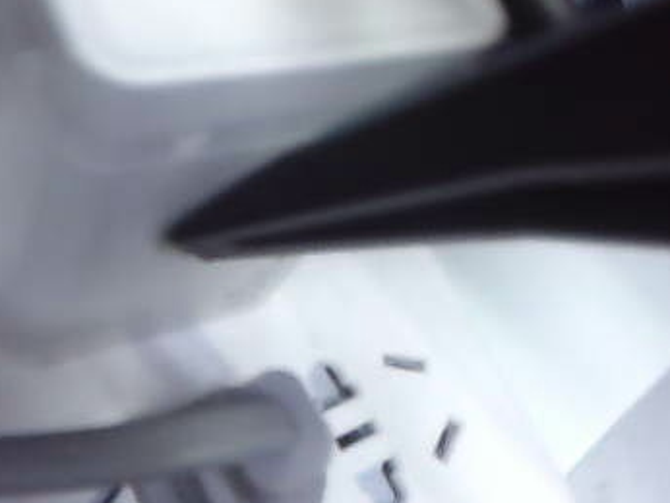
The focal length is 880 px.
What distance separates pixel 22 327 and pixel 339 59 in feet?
0.20

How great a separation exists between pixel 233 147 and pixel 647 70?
0.123ft

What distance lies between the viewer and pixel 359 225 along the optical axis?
9.0 centimetres

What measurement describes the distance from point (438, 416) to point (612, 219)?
8.4 cm

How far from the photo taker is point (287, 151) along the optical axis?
0.09m

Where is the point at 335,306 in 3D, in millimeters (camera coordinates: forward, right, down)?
(149, 0, 9)

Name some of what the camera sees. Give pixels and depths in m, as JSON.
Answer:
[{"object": "socket", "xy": [459, 496], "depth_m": 0.147}]

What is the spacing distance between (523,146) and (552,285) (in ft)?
0.47

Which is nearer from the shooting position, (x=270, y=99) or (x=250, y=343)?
(x=270, y=99)

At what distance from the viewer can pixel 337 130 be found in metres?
0.09

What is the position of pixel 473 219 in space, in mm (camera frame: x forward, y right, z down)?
(81, 13, -3)

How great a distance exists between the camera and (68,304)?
0.353 feet

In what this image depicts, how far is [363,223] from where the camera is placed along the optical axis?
0.295 feet

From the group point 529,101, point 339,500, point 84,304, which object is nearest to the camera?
point 529,101

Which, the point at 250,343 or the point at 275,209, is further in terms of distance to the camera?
the point at 250,343

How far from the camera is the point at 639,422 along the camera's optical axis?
28.3 cm

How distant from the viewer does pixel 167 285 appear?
4.51 inches

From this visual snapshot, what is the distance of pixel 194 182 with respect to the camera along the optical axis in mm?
89
